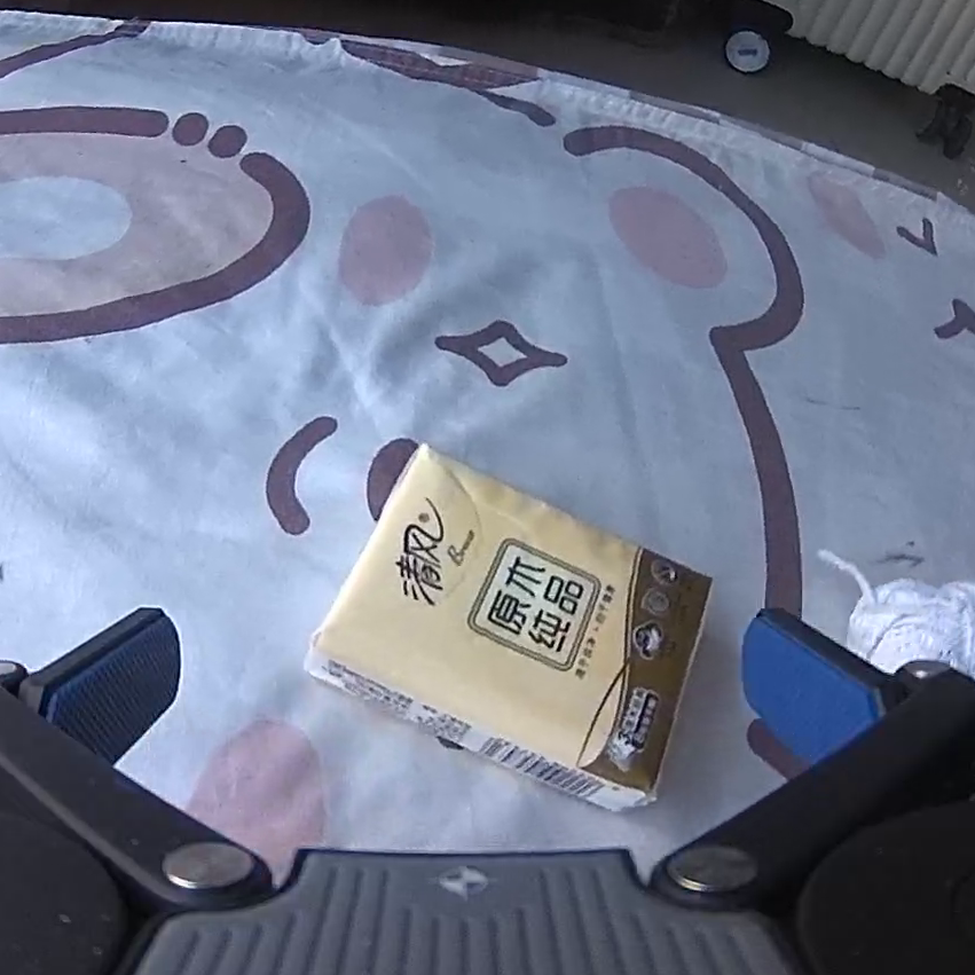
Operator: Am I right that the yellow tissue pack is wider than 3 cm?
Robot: yes
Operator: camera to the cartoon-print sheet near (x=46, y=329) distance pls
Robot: 22 cm
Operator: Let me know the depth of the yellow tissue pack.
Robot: 17 cm
